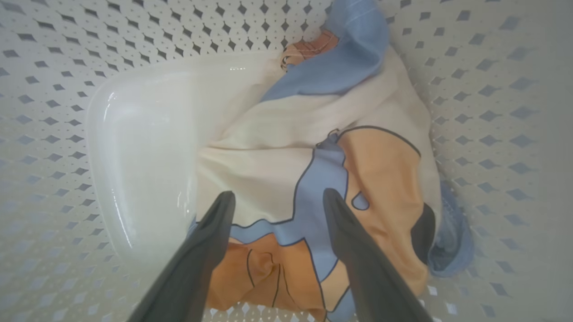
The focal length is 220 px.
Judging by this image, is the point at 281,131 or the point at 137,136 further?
the point at 137,136

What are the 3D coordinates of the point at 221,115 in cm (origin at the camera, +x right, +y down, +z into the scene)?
(-5.3, -3.7, 18.2)

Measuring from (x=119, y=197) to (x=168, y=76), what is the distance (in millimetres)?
127

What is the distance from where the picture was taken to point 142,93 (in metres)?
0.170

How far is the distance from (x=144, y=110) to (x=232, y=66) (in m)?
0.090

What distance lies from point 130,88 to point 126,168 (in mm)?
80

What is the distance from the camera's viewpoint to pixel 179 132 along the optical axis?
0.644ft

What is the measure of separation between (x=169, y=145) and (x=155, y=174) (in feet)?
0.107

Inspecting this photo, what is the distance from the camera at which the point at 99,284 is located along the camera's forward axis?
0.545ft

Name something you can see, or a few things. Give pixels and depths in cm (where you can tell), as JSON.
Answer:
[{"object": "basket", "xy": [55, 89]}, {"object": "clothes", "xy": [286, 134], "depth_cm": 13.6}]

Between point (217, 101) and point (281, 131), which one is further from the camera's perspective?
point (217, 101)

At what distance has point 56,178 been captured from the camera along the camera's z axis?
0.501ft

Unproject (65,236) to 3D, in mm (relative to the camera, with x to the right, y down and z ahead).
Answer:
(-160, 55, 156)

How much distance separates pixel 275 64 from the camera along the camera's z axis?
152 millimetres

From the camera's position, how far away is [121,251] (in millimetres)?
193

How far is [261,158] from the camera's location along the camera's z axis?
0.144m

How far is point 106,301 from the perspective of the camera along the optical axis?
0.537ft

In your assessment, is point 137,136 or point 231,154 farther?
point 137,136
